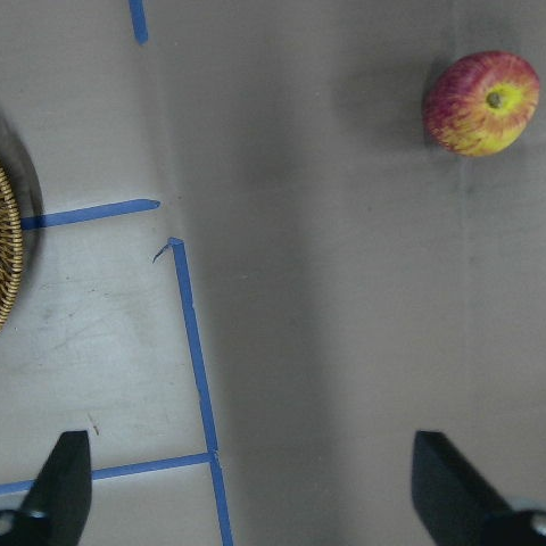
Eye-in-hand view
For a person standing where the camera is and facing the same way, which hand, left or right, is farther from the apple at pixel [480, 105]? left
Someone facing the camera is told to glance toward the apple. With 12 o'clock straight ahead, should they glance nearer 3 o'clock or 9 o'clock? 9 o'clock
